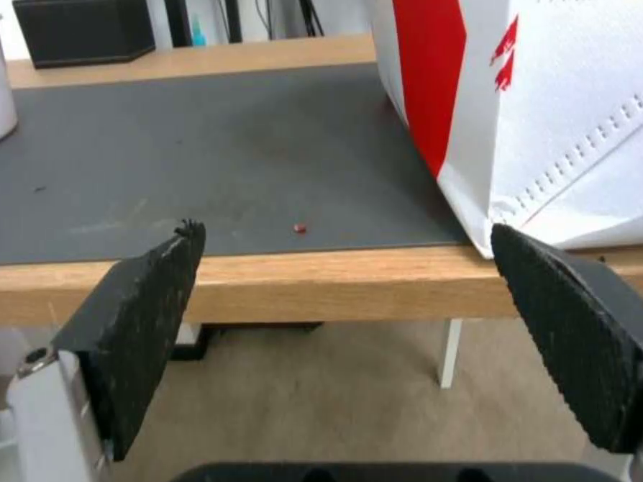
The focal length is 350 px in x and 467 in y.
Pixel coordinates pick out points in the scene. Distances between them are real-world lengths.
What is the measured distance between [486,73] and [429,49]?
0.04m

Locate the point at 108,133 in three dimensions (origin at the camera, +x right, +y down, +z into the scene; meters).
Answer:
(-0.244, -0.093, 0.399)

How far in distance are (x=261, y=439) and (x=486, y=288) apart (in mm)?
899

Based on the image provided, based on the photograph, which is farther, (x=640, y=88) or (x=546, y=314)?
(x=640, y=88)

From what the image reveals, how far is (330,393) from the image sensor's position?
1063 millimetres

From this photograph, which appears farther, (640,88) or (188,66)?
(188,66)

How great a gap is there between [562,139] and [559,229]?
4.3 cm

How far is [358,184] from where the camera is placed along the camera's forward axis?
28.4 centimetres

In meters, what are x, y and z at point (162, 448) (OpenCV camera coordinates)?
(-0.444, 0.436, 0.980)

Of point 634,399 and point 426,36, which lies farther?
point 426,36

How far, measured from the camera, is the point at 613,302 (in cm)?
8.0

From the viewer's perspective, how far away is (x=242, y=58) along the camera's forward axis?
25.34 inches

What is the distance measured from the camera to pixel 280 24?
2.13m

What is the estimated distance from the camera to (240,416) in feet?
3.37

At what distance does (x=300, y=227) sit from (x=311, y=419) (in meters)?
0.86

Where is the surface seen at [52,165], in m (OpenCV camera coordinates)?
(-0.269, -0.057, 0.347)

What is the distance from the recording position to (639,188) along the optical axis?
7.44 inches

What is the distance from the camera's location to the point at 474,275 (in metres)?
0.21

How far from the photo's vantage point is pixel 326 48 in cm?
66.0

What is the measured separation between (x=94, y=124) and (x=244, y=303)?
0.33m

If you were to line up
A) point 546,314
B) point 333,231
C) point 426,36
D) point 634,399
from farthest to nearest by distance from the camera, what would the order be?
point 333,231 > point 426,36 > point 546,314 > point 634,399

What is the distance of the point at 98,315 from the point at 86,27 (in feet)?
2.58

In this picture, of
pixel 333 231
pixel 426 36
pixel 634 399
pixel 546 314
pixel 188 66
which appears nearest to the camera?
pixel 634 399
